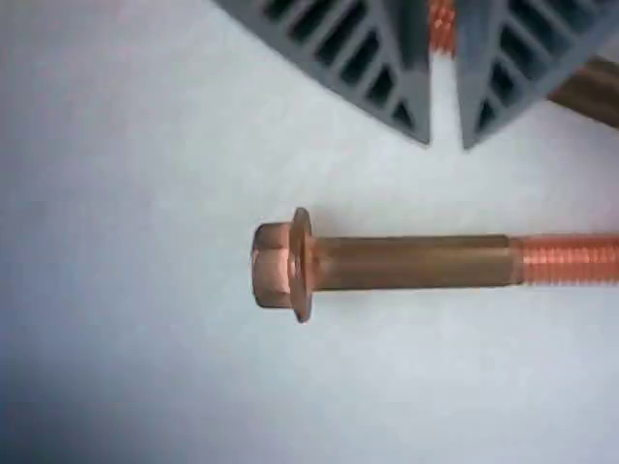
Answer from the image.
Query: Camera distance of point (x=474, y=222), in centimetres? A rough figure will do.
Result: 20
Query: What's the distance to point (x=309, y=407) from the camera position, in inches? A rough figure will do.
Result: 7
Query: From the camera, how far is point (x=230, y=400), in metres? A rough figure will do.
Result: 0.18
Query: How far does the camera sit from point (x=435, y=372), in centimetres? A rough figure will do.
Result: 18
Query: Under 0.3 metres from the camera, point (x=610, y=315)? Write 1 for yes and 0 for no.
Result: 1
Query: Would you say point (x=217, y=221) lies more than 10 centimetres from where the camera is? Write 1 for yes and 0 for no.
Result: 1
